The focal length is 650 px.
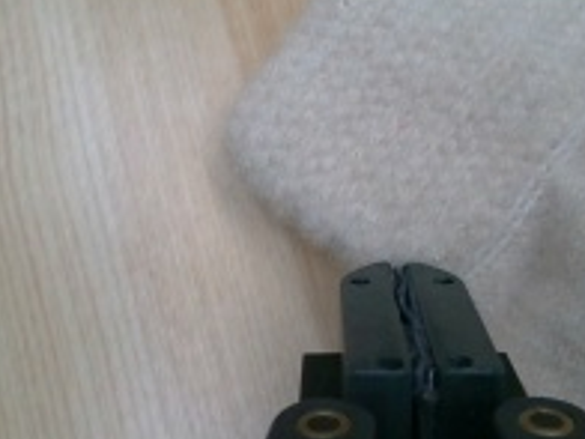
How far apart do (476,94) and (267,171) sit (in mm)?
43

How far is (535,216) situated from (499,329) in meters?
0.02

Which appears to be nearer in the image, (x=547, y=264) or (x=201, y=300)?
(x=547, y=264)

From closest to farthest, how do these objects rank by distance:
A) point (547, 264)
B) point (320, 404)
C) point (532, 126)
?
point (320, 404) → point (547, 264) → point (532, 126)

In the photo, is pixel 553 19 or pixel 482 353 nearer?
pixel 482 353

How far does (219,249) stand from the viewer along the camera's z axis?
0.12 metres

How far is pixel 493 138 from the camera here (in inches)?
4.84

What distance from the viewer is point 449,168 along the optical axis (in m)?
0.12

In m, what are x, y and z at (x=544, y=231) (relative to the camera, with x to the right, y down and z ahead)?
(0.040, 0.002, 0.099)

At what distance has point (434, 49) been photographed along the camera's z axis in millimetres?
128

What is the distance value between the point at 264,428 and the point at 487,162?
2.55 inches

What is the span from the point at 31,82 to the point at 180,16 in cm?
3.3

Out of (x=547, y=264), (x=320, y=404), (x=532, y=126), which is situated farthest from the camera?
(x=532, y=126)

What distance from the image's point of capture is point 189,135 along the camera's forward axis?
13.1 centimetres

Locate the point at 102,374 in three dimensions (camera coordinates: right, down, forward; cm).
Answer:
(-3.5, 2.9, 12.1)

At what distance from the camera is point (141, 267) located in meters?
0.13

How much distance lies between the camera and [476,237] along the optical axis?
0.348ft

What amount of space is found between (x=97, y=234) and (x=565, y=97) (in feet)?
0.31

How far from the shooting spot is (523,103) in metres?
0.12

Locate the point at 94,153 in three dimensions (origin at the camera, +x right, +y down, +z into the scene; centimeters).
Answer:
(-3.9, -1.3, 13.3)

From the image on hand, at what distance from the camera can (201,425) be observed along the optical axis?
11.6 centimetres

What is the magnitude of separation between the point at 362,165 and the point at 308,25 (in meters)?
0.03
